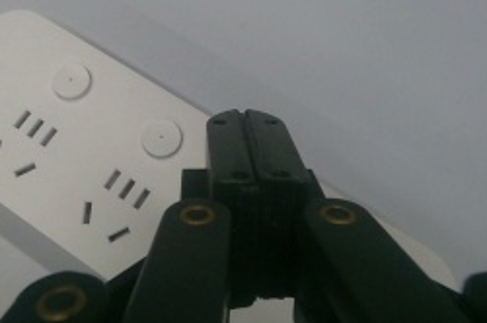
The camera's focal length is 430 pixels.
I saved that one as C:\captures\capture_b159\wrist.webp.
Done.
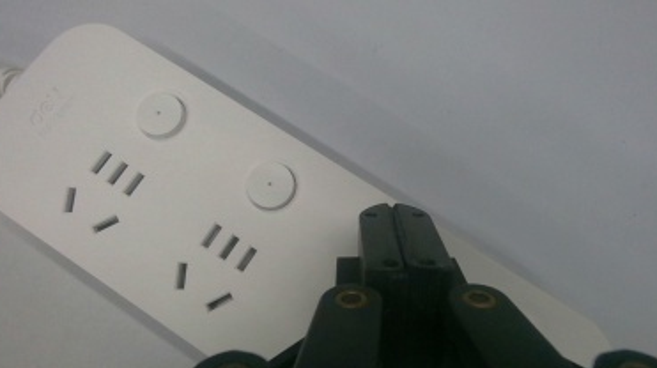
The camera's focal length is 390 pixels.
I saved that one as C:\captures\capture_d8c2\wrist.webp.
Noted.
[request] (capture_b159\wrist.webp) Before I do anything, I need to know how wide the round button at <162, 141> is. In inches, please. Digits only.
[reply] 0.6
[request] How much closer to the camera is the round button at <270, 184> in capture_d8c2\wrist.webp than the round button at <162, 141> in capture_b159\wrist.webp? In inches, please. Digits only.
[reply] 1.5
